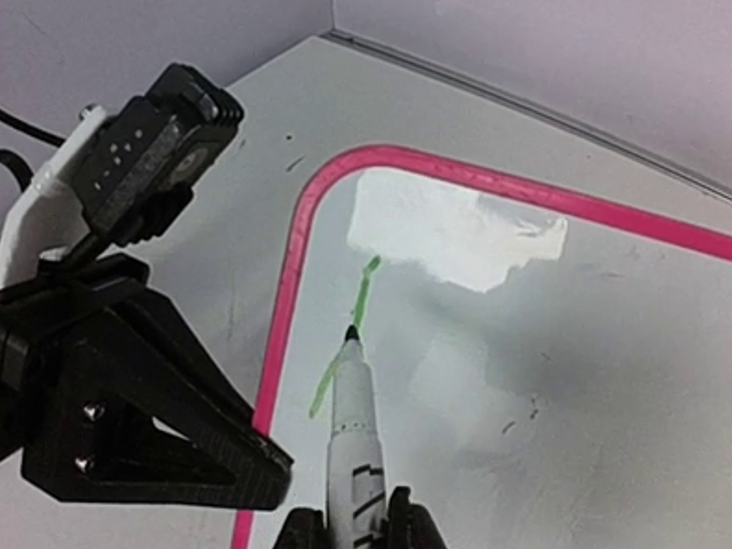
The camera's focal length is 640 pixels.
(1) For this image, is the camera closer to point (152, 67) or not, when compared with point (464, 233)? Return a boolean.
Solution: False
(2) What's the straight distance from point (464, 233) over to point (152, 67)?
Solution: About 533 mm
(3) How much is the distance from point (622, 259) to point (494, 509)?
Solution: About 79 mm
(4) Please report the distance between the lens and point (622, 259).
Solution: About 148 mm
